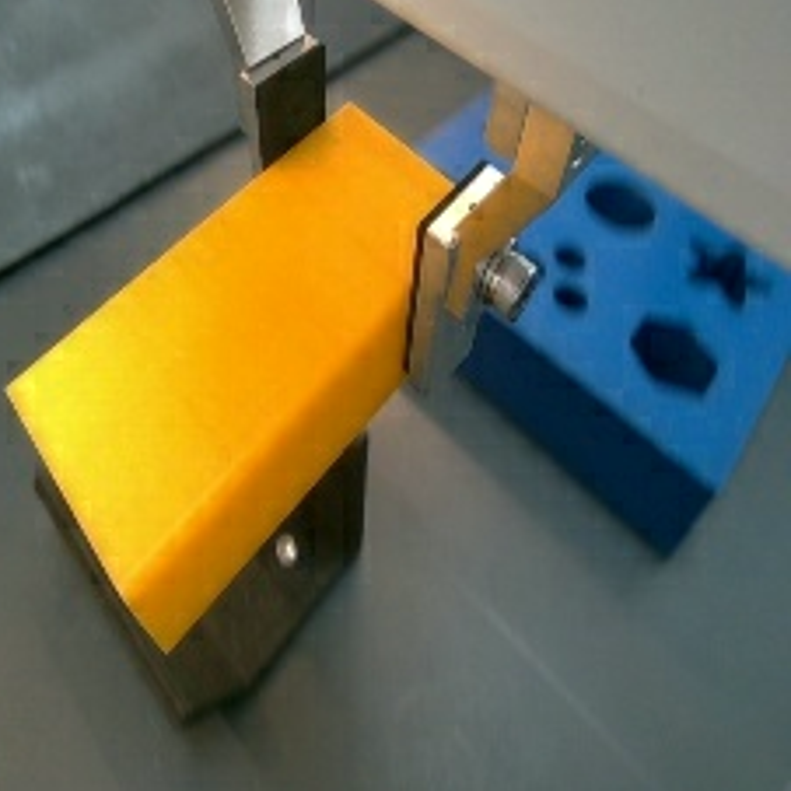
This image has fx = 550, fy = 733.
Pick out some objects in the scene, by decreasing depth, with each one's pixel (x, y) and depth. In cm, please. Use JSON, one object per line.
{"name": "blue block with holes", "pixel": [652, 344], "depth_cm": 30.2}
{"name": "black plastic part", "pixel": [232, 645], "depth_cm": 24.8}

